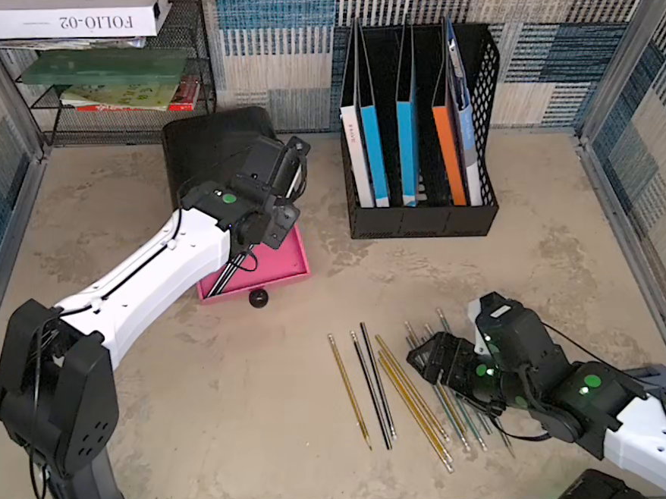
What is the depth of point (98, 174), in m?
1.170
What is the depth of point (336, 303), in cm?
100.3
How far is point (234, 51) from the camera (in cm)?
111.0
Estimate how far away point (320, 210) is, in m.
1.113
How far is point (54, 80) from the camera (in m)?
0.941
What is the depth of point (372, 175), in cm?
95.7
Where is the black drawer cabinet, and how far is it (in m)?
(194, 161), 0.975 m
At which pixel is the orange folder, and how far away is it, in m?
(441, 114), 0.872 m
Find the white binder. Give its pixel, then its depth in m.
(353, 134), 0.882 m
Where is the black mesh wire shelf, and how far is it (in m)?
(72, 91), 1.016 m
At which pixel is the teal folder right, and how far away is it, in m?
(407, 108), 0.853 m
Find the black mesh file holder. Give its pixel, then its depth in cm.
(478, 42), 105.2 cm
